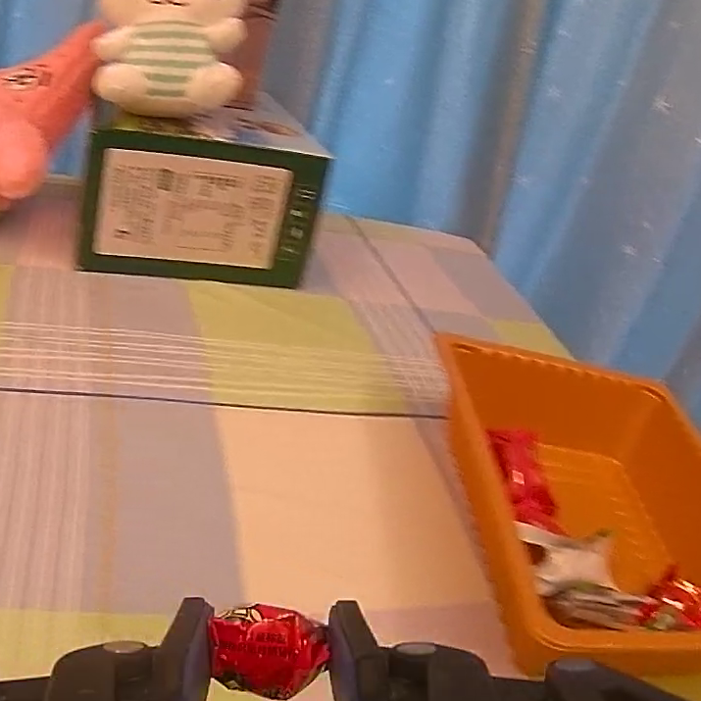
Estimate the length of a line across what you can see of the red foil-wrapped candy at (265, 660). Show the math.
Actual size ~ 1.8 cm
Edges: (258, 696), (276, 607)
Apparent size = sqrt((276 - 258)**2 + (696 - 607)**2) = 91 px
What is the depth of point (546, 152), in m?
0.872
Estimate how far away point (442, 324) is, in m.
0.671
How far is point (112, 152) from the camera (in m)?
0.545
